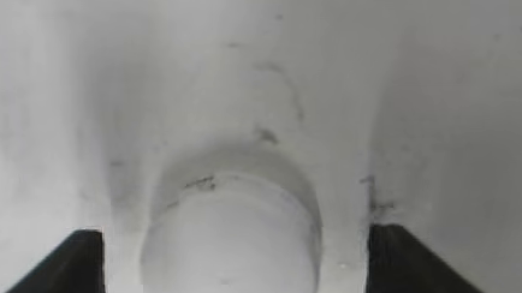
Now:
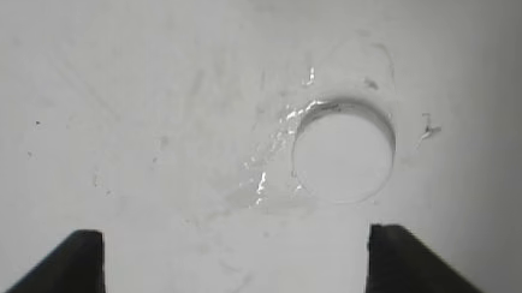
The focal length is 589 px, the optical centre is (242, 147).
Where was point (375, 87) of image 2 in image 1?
[273, 139]
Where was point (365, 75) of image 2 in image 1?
[253, 119]
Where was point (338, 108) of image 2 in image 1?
[211, 183]
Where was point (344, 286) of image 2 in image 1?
out of view
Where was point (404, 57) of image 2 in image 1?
[317, 80]
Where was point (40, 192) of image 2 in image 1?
out of view
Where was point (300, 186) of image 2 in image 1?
out of view
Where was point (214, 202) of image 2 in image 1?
out of view
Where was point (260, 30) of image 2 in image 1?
[51, 52]
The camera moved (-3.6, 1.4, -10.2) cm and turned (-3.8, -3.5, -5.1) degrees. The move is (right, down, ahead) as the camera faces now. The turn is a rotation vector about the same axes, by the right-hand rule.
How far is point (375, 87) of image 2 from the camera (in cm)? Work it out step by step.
In image 1: (273, 139)
Lens distortion: small
Corrected for the turn = (273, 139) rotated by (3.8, 3.5, 5.1) degrees = (312, 104)
Shift in x = 312 - 375 = -63 px
Pixels from centre = 312 - 242 = 70 px
Depth = (focal length × move right - pixels from centre × move ahead) / shift = (589 × (-3.6) - 70 × (-10.2)) / (-63) = (-2120.4 - (-714)) / (-63) = -1406.4 / (-63) = 22.3 cm
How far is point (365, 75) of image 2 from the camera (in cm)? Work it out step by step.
In image 1: (253, 119)
Lens distortion: small
Corrected for the turn = (253, 119) rotated by (3.8, 3.5, 5.1) degrees = (293, 82)
Shift in x = 293 - 365 = -72 px
Pixels from centre = 293 - 242 = 51 px
Depth = (focal length × move right - pixels from centre × move ahead) / shift = (589 × (-3.6) - 51 × (-10.2)) / (-72) = (-2120.4 - (-520.2)) / (-72) = -1600.2 / (-72) = 22.2 cm
